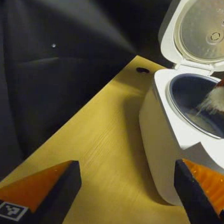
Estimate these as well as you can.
Which one's nearer, the yellow table at [117, 221] or the point at [57, 10]? -> The yellow table at [117, 221].
The lid at [219, 21] — depth? A rough figure will do. -> Approximately 0.32 m.
What's the camera depth reading for the point at [177, 43]? A rough figure will do. -> Approximately 0.37 m.
What margin of depth does the point at [133, 103] have over the point at [181, 39]? A rough figure will do. -> Approximately 0.18 m.
Find the distance between the point at [184, 71] and the camera. A rough figure will do. -> Approximately 0.43 m.
Compute the depth of the point at [6, 117] in camera coordinates. A rough figure will do. -> Approximately 0.70 m.
How far away does the point at [210, 175] sit from the point where this was shot? A rough figure will do. -> Approximately 0.12 m.
